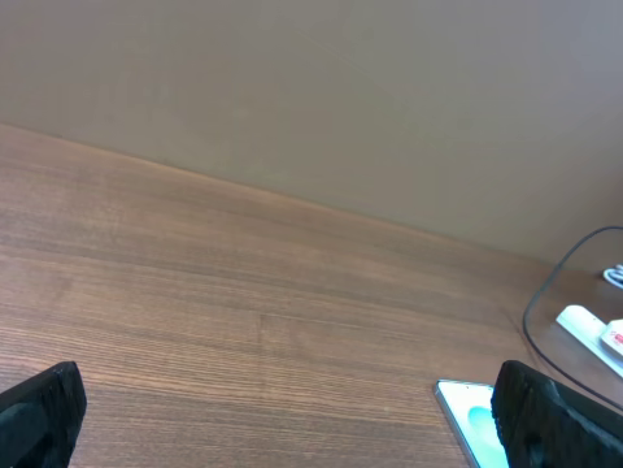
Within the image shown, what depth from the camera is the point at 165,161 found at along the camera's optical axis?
59.1cm

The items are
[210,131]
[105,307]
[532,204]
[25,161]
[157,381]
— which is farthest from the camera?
[532,204]

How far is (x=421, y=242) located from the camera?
0.68 m

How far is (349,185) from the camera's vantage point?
660 mm

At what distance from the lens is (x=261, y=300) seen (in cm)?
40.7

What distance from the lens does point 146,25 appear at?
0.50m

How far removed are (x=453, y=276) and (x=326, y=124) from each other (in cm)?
28.3

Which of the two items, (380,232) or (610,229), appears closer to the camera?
(380,232)

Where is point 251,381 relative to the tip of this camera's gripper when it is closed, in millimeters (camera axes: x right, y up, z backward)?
(-41, -78, -223)

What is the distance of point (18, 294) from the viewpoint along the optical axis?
30.6 centimetres

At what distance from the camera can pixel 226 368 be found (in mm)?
320

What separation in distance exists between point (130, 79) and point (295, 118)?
0.22m

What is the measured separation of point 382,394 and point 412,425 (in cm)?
3.3

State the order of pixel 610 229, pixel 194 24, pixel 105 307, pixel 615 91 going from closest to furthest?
1. pixel 105 307
2. pixel 194 24
3. pixel 615 91
4. pixel 610 229

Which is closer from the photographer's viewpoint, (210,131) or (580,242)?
(210,131)

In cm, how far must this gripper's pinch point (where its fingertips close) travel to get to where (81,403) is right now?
4.7

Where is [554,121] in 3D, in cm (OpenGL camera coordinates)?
(37.4, 17.3, -66.2)

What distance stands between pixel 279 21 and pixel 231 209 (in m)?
0.24

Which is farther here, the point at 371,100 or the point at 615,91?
the point at 615,91

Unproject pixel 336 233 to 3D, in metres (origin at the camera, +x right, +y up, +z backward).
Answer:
(0.035, 0.001, -0.596)

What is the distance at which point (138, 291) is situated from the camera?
1.167 feet

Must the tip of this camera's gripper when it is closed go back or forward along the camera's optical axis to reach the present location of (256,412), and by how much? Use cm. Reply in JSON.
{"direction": "forward", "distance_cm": 20.0}

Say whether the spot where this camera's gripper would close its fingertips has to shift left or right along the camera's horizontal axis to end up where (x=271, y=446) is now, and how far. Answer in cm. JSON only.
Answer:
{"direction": "left", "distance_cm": 2.1}

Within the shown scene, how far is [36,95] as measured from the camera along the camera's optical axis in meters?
0.52

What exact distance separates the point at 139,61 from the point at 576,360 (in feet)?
2.16

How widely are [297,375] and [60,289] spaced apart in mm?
203

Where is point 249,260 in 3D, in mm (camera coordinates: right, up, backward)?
(-68, -29, -460)
